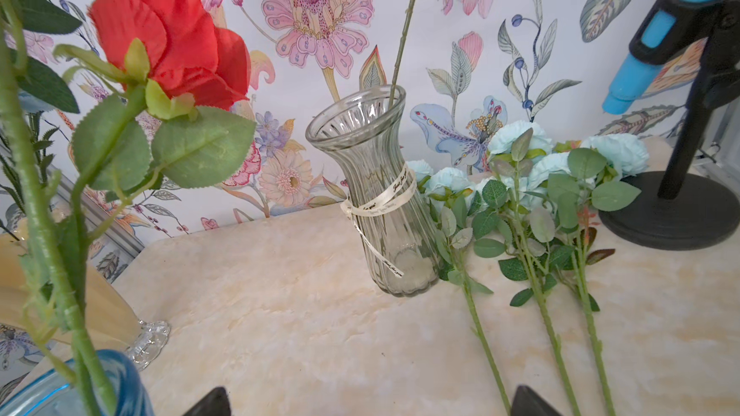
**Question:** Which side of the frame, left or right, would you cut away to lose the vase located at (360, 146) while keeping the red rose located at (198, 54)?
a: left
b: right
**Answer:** b: right

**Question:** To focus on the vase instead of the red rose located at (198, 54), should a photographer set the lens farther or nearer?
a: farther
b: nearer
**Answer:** a: farther

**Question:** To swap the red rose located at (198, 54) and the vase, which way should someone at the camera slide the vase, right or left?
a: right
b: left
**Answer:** b: left

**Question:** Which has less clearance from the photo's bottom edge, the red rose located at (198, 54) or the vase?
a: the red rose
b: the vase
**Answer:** b: the vase

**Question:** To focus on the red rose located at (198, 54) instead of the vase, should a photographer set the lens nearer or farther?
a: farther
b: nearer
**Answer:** b: nearer

